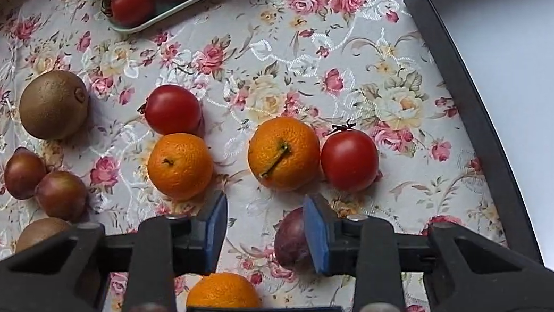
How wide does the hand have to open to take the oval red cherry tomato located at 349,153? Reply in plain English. The oval red cherry tomato located at 349,153 measures 3.2 cm across.
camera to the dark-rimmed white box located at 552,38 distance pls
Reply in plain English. The depth of the dark-rimmed white box located at 552,38 is 23.2 cm.
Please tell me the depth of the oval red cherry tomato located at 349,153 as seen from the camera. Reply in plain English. From the viewpoint of this photo, the oval red cherry tomato located at 349,153 is 21.1 cm away.
